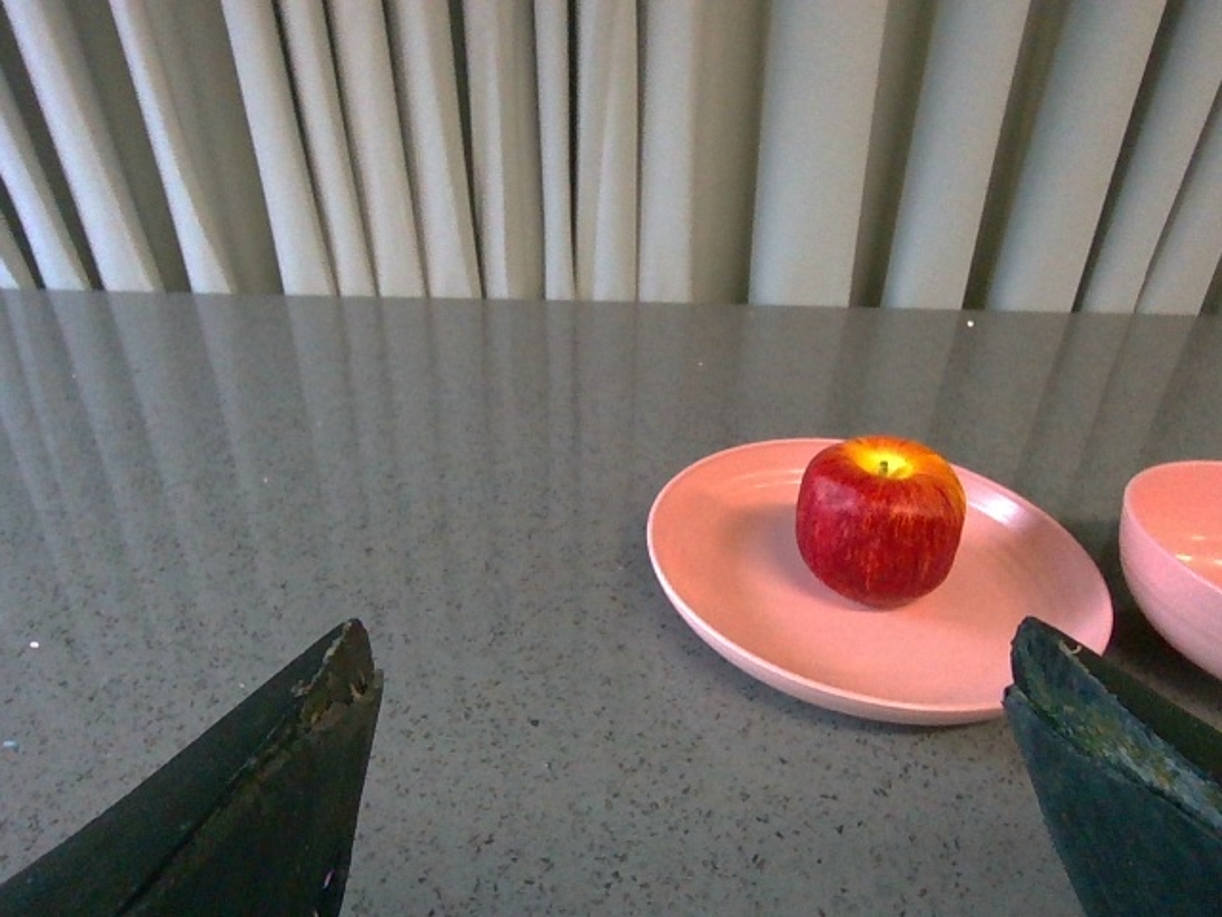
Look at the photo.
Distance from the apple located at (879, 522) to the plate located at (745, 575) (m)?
0.077 m
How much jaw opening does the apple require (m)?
0.067 m
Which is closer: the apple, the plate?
the apple
